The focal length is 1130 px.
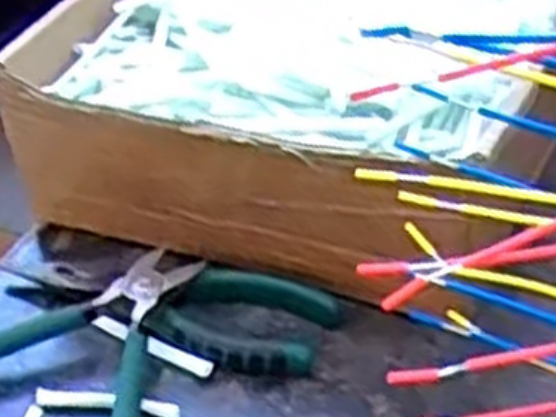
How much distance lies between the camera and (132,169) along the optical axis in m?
0.528

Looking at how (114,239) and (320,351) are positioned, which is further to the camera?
(114,239)

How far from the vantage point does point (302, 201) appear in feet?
1.591

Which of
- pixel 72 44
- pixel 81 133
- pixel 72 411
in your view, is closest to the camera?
pixel 72 411

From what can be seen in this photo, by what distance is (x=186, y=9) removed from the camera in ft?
1.927

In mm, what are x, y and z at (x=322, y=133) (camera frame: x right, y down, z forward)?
(19, -33, 496)

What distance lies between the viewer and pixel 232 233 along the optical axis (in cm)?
52.8

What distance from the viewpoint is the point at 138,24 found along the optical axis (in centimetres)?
60.0

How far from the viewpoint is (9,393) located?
0.486 meters

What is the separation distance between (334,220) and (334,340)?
56mm

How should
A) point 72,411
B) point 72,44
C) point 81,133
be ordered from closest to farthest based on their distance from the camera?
point 72,411, point 81,133, point 72,44

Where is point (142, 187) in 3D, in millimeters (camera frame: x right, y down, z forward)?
(-63, -10, 536)

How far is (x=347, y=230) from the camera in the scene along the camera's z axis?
0.472 meters

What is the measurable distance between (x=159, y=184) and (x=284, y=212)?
2.63 inches

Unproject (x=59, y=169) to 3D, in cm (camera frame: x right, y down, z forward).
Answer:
(-10.5, -1.9, 55.3)

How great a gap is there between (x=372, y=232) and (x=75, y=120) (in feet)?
0.497

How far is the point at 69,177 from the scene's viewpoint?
55.4 cm

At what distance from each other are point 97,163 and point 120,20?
0.324 ft

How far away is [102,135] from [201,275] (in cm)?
7.7

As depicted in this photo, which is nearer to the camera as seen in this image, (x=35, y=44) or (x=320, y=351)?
(x=320, y=351)

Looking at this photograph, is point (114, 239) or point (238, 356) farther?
point (114, 239)

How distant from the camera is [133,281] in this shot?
506mm

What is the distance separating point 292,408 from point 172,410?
0.049 metres
